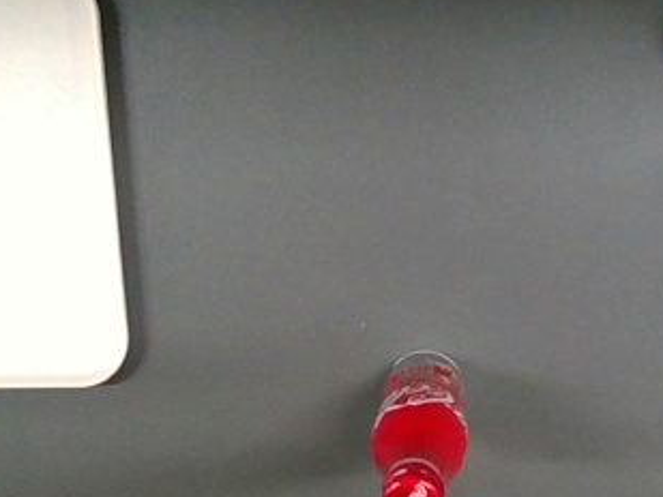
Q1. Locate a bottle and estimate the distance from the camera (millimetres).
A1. (419,442), 398 mm

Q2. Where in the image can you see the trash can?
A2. no trash can visible

